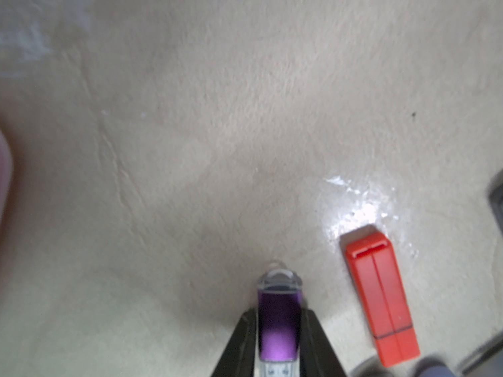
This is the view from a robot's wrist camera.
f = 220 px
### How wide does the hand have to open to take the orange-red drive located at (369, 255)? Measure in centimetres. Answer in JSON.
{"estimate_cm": 1.6}

